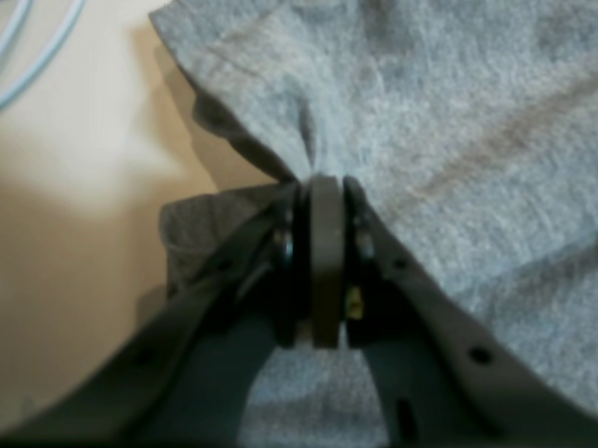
- From the camera, how far is the table near (20, 213)? (Unit: cm)
- Around 19.1 centimeters
- I need to know which is nearer the camera, the point at (84, 264) or the t-shirt near (501, 101).
- The t-shirt near (501, 101)
- For this photo, is the point at (532, 301) or the point at (203, 309) closer to the camera?
- The point at (203, 309)
